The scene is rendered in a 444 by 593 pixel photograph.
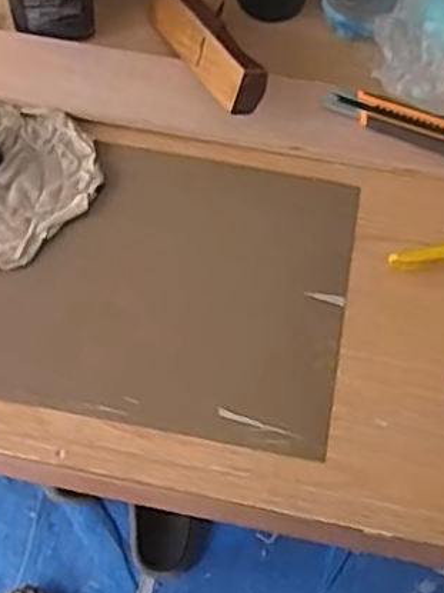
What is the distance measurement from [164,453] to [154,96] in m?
0.368

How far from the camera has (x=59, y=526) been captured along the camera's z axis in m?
1.328

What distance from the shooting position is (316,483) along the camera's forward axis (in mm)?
761

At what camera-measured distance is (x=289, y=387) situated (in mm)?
791

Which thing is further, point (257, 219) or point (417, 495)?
point (257, 219)

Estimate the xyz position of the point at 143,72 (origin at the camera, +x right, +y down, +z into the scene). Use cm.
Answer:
(-8.2, -23.4, 87.5)

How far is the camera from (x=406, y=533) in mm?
749

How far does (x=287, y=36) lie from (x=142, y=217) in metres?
0.276

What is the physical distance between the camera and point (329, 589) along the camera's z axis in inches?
52.47

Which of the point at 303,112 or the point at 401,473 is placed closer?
the point at 401,473

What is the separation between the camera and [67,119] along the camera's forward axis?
2.840 ft

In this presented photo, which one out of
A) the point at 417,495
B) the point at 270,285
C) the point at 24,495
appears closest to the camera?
the point at 417,495

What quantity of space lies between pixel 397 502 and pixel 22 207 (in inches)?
17.63

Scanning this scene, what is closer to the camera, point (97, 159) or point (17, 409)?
point (17, 409)

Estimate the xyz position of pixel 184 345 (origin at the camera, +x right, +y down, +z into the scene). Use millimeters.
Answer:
(-36, 46, 798)

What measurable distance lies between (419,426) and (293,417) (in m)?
0.114

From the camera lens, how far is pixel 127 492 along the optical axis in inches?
30.29

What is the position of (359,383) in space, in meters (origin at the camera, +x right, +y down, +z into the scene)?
(0.127, 0.081, 0.796)

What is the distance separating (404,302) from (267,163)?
0.198 m

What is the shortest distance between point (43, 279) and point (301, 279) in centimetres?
25.3

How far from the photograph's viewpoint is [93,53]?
0.875m

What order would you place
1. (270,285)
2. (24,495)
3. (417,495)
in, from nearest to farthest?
(417,495) < (270,285) < (24,495)

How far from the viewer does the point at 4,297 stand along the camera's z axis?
2.634 ft
